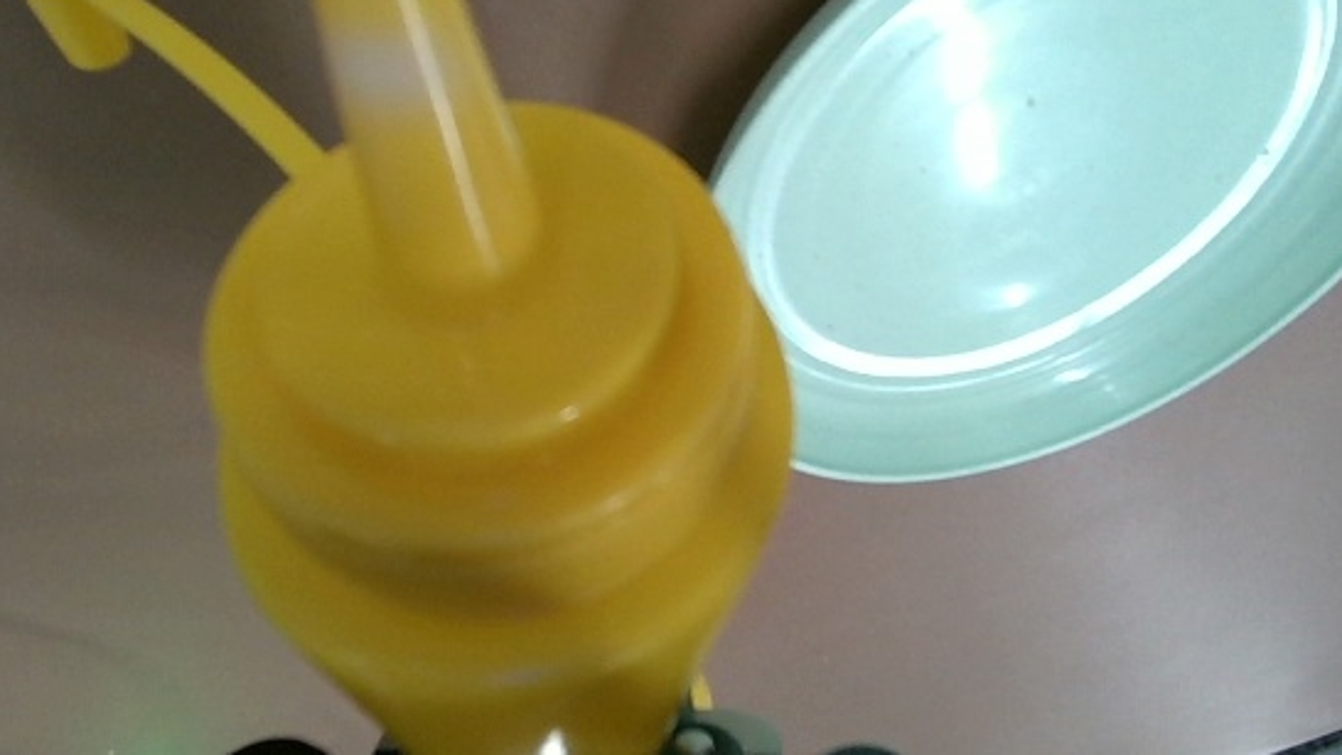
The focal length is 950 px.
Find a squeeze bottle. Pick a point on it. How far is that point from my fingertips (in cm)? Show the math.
Where the fingertips would meet: at (602, 672), depth ≈ 16.4 cm
Squeeze bottle: at (497, 370), depth ≈ 6.8 cm
Ahead = object depth - fingertip depth = 6.8 - 16.4 = -9.6 cm
Right of the fingertips ≈ -0.1 cm
Down from the fingertips ≈ -5.7 cm
Distance = √(ahead² + right² + down²) = √((-9.6)² + (-0.1)² + (-5.7)²) = 11.2 cm
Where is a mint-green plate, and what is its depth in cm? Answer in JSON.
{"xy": [1109, 119], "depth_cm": 23.6}
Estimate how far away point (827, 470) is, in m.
0.283
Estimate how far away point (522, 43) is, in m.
0.188
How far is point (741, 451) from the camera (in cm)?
8.0
